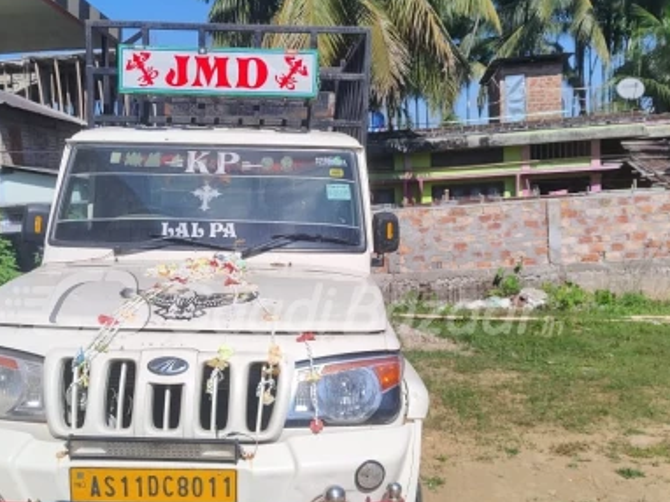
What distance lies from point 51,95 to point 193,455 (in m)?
21.3

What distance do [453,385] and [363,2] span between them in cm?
936

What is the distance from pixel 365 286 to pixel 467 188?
72.9 feet

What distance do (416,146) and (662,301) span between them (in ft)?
40.4

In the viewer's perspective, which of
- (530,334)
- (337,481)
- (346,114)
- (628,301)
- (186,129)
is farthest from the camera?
(628,301)

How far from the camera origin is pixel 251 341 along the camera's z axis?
2.60 meters

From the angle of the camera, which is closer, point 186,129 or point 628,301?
point 186,129

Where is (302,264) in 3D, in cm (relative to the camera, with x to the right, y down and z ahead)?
(-16, 7, 366)

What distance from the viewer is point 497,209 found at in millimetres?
12630

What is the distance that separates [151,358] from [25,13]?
6253 millimetres

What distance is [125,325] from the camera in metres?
2.62

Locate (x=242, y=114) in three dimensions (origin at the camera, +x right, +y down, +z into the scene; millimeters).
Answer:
(-612, -894, 5056)

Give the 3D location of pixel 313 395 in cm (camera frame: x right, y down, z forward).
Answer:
(-7, 49, 255)

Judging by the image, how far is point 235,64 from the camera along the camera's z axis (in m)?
4.73

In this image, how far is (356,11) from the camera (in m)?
14.6

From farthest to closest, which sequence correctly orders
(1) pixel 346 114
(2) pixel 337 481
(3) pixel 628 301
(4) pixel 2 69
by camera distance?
(4) pixel 2 69 > (3) pixel 628 301 > (1) pixel 346 114 > (2) pixel 337 481

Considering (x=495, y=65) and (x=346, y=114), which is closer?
(x=346, y=114)

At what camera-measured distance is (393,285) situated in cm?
1232

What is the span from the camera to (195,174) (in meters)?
3.88

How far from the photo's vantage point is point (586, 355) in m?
8.50

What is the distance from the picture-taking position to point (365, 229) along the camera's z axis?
384cm

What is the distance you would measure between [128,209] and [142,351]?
1441 mm

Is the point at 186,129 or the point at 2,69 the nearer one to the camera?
the point at 186,129
